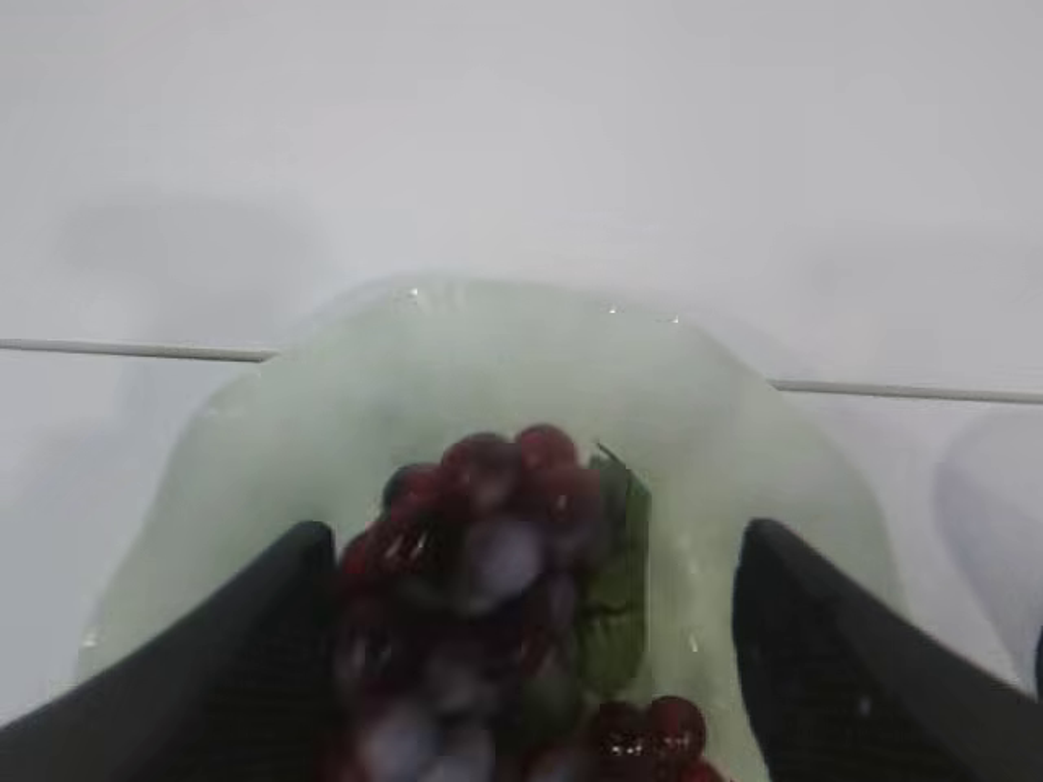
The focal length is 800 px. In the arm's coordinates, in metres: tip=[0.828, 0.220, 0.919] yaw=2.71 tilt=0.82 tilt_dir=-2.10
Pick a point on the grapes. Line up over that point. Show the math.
Grapes: at (489, 553)
Going straight down, the gripper lands at: (498, 641)
Error right in the image ≈ -0.004 m
Error up in the image ≈ 0.016 m
Image right, in the arm's axes = (cos(yaw), sin(yaw)) = (cos(2.71), sin(2.71)) = (-0.908, 0.418)
Image up, in the arm's axes = (-sin(yaw), cos(yaw)) = (-0.418, -0.908)
Move = error right × image right + error up × image up = -0.004 × (-0.908, 0.418) + 0.016 × (-0.418, -0.908) = (-0.003, -0.016) m
Target = tip + move = (0.828, 0.220) + (-0.003, -0.016) = (0.825, 0.204) m
Length of the move = √((-0.003)² + (-0.016)²) = 0.016 m
Already lined up (within 0.02 m)? 0.016 < 0.02, so yes
